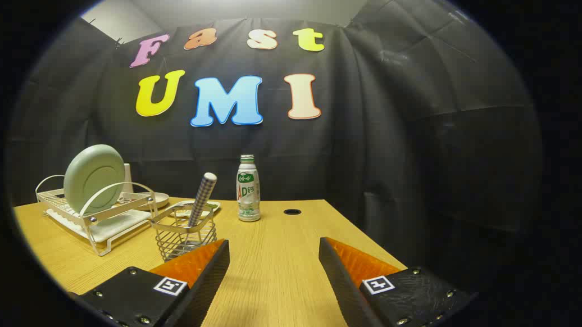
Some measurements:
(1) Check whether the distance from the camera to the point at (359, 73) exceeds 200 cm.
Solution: nope
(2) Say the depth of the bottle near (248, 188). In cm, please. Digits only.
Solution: 44.9
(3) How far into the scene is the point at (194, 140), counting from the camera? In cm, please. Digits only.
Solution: 76.9
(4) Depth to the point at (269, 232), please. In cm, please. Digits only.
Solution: 39.1
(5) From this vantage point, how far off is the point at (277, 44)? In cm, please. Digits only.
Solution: 87.6
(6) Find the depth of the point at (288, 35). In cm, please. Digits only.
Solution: 89.1
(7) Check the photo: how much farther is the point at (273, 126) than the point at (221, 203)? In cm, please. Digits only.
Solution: 22.9
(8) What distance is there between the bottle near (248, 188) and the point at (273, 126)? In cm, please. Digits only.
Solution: 48.6
